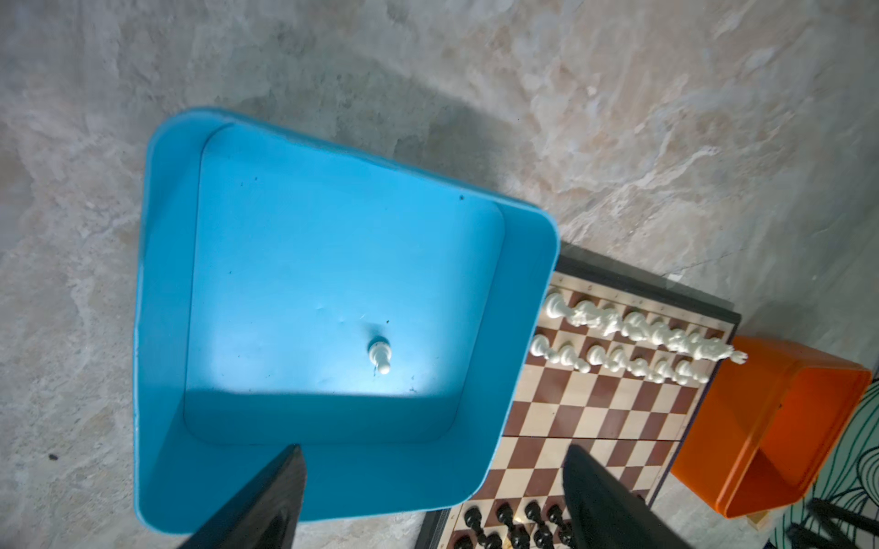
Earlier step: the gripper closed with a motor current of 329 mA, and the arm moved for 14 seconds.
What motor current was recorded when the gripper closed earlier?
The motor current was 329 mA.
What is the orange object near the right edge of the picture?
An orange plastic container
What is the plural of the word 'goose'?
Geese
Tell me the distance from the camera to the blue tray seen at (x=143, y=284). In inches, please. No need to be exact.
Depth: 5 in.
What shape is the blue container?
It is roughly rectangular with rounded corners.
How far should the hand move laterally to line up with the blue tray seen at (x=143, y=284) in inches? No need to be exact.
Maybe 4 in to the left.
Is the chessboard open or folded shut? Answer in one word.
Open
